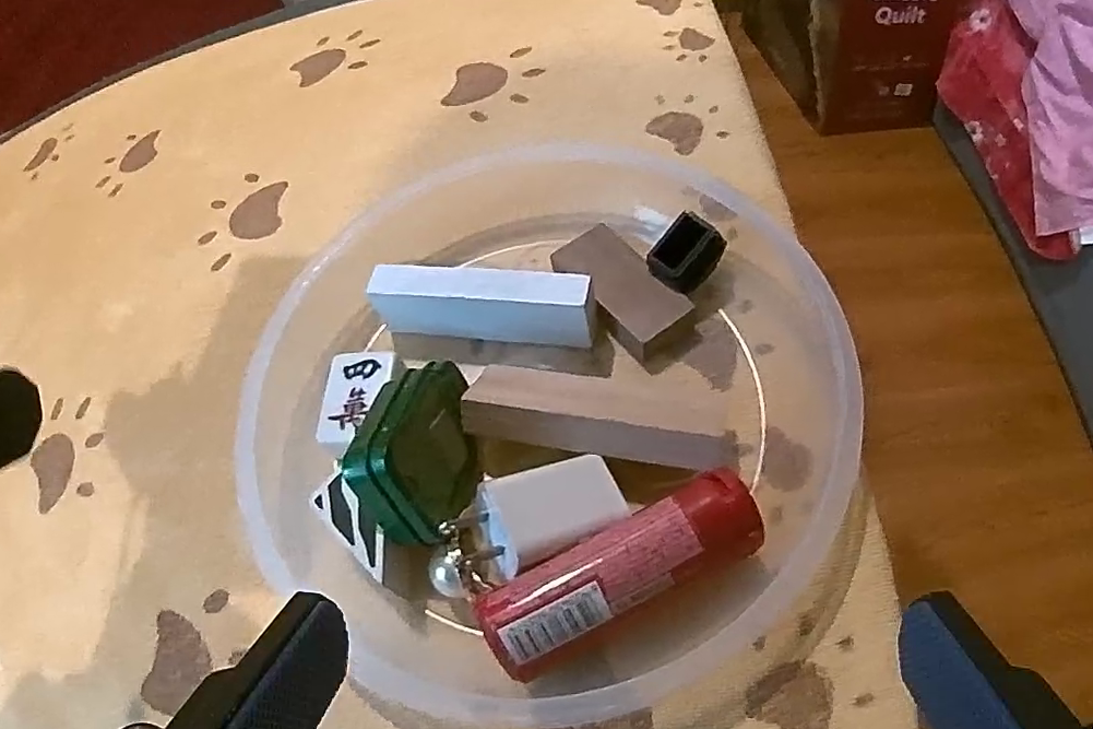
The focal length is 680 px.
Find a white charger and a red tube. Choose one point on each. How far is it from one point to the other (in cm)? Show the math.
White charger: at (559, 508), depth ≈ 21.1 cm
Red tube: at (625, 574), depth ≈ 19.3 cm
Offset in the image plane ≈ 2.7 cm
Depth offset = 21.1 − 19.3 = 1.8 cm
Straight-line distance = √(offset in the image plane² + depth offset²) = √(2.7² + 1.8²) = 3.2 cm
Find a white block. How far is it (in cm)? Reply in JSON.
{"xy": [483, 303], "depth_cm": 24.9}
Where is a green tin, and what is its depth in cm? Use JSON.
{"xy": [417, 454], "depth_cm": 20.4}
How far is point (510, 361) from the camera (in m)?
0.268
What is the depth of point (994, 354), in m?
1.055
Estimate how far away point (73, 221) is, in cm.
34.0
